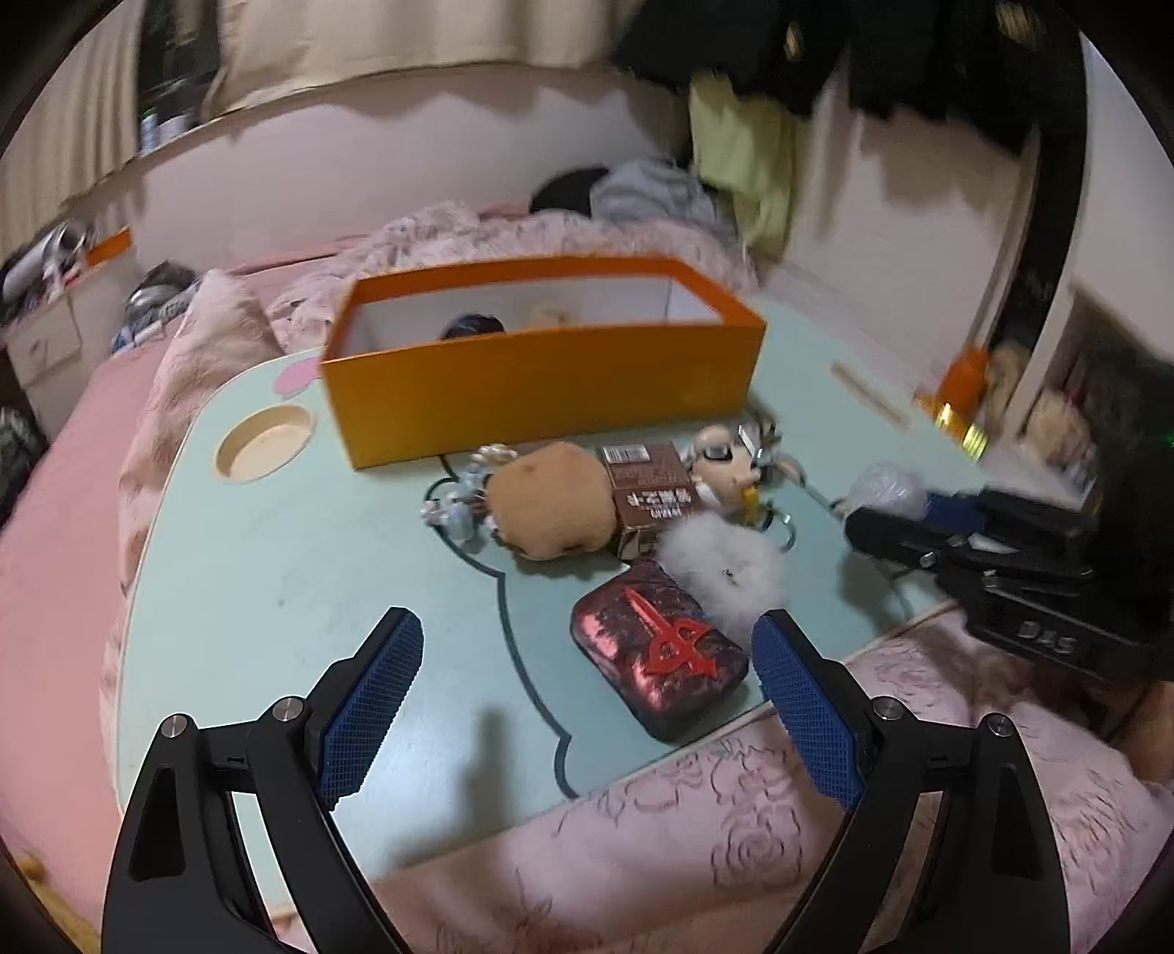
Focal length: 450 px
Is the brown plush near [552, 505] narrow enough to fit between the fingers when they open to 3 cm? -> No.
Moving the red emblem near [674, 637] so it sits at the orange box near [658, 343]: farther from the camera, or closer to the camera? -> Farther.
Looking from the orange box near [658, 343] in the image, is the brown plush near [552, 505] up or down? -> Down.
